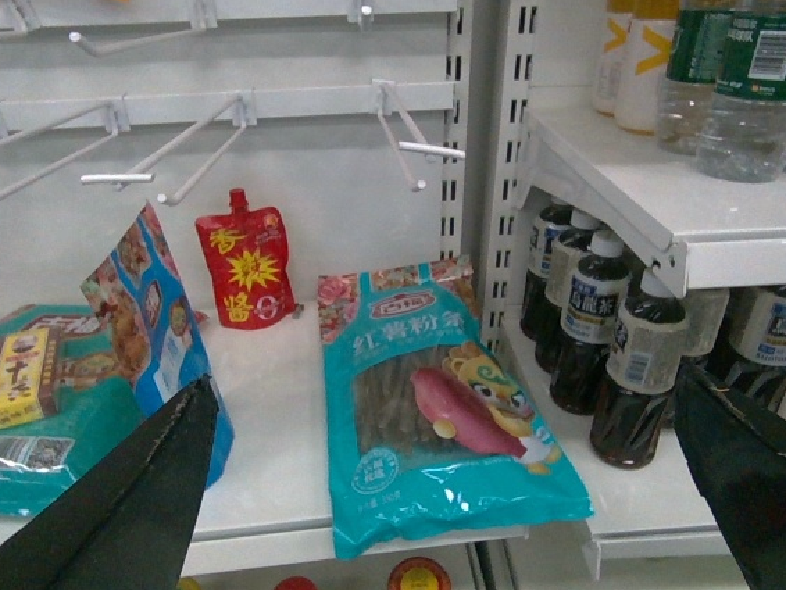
how much further forward from the jaw tips to the colourful pack at pixel (442, 444)
I need it in centimeters. Number only.
25.7
lateral delta fingertips to the colourful pack at pixel (442, 444)
I need it in centimeters. Number only. Count right as positive.
+3.7
How far do you have to raise or lower the gripper, in its own frame, to point straight at the colourful pack at pixel (442, 444) in centimeters? Number only. Use signs: + is down.
+29.0
